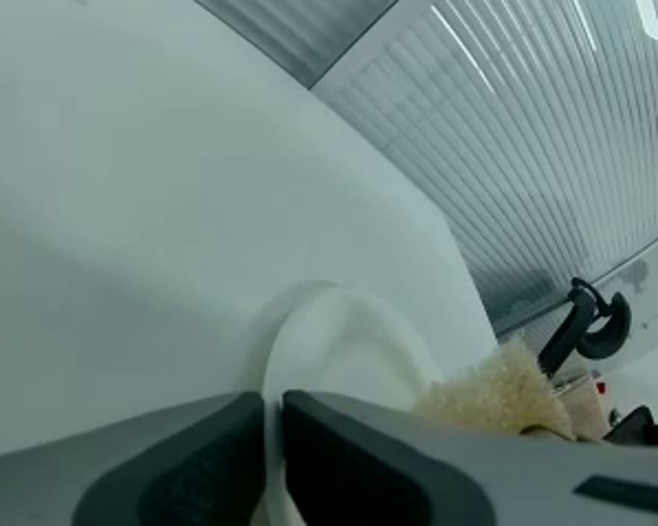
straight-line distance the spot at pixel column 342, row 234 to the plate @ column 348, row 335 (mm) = 86
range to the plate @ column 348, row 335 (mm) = 168
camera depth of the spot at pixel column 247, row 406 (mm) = 99
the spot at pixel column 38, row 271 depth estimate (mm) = 75
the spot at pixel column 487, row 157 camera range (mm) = 560
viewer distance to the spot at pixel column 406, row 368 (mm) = 192
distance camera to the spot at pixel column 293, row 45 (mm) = 372
